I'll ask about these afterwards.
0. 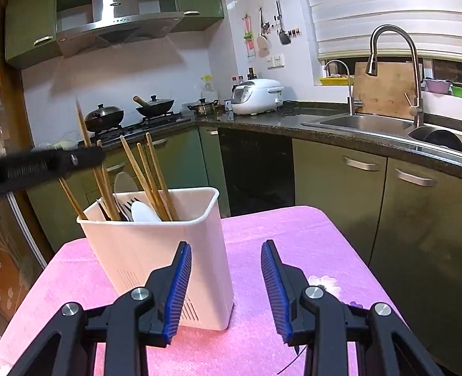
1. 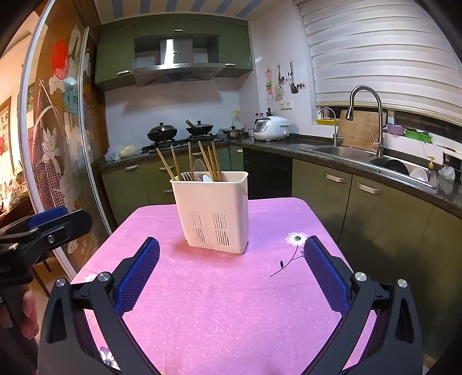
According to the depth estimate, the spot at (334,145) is 110 cm from the camera.
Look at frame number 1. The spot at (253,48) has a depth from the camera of 161 cm.
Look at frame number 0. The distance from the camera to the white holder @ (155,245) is 19 cm.
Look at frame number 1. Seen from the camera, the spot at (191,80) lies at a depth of 184 cm.
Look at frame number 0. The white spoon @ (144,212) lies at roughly 22 cm from the camera.
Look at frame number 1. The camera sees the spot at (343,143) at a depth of 108 cm.
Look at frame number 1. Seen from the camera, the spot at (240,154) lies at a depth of 157 cm.
